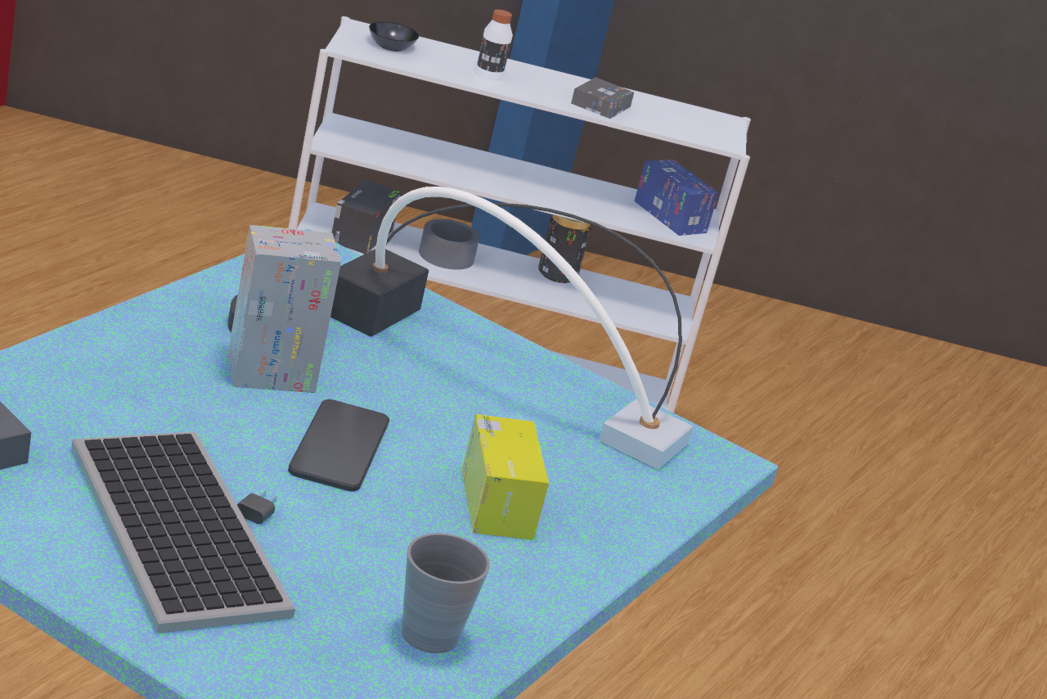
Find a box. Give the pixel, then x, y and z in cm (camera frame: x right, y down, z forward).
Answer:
(283, 308), at (-26.0, -4.4, 207.9)

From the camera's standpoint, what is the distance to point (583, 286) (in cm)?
210.0

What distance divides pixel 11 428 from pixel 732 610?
6.379ft

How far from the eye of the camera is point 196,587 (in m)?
1.762

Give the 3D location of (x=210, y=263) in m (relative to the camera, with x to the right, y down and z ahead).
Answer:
(-0.701, -0.193, 4.311)

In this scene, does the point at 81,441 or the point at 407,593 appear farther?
the point at 81,441

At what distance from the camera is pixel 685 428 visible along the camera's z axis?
2200 mm

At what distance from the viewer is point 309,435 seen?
2.046m

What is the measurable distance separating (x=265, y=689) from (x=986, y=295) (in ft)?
11.078

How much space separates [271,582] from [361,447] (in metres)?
0.288

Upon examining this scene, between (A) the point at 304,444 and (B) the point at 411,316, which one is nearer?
(A) the point at 304,444

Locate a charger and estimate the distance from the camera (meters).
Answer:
(257,507), 1.894 meters

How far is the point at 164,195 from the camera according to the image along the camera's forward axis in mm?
4561

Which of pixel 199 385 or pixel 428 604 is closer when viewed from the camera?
pixel 428 604

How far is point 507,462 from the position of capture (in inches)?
77.31

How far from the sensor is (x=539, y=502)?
195.9 cm

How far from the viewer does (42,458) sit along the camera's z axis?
191.5 cm

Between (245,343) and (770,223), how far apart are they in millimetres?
2797

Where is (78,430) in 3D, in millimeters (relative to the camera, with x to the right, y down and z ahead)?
(-456, 84, 1973)
